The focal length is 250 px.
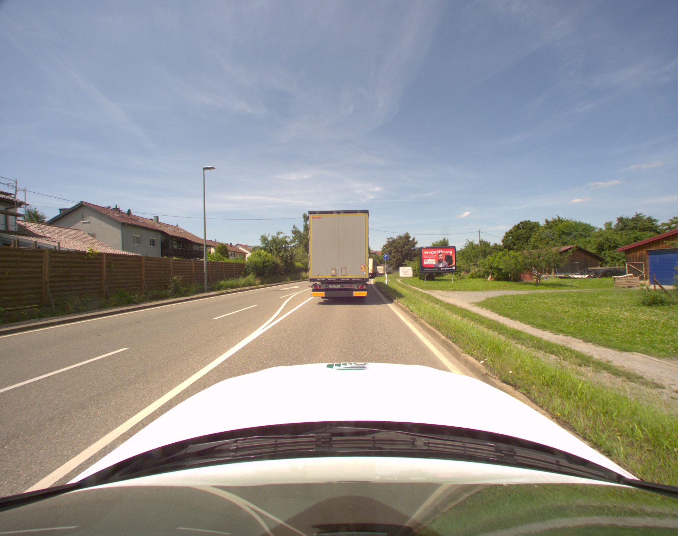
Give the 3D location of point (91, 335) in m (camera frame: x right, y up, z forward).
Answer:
(-6.04, -1.62, 6.07)

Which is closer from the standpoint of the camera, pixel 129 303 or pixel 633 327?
pixel 633 327

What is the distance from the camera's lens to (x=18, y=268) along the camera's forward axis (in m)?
7.55

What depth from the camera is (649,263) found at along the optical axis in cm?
2402

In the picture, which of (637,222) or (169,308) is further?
(637,222)

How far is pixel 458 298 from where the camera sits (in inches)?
624

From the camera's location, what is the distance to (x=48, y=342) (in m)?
5.52

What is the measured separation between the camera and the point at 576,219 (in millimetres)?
48840

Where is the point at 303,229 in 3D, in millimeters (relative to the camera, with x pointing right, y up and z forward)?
(-9008, 8116, 56482)

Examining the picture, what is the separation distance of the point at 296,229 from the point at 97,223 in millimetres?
32076

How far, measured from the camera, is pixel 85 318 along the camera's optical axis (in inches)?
313

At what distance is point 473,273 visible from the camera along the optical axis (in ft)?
119

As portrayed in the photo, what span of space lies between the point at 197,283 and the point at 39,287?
816cm

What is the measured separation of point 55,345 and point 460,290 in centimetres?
2334

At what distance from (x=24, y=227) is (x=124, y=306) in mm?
21823

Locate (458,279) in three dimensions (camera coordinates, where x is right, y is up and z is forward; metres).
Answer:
(15.69, -1.70, 34.72)

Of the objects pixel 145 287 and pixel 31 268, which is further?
pixel 145 287

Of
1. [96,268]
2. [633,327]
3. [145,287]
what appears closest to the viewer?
[633,327]

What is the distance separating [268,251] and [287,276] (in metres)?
3.87

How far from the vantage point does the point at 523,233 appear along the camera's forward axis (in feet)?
199

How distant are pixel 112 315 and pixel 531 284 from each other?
29695 mm

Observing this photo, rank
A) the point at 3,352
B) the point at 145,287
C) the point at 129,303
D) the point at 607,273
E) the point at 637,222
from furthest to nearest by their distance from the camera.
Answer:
the point at 637,222
the point at 607,273
the point at 145,287
the point at 129,303
the point at 3,352

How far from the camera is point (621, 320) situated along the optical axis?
7867mm
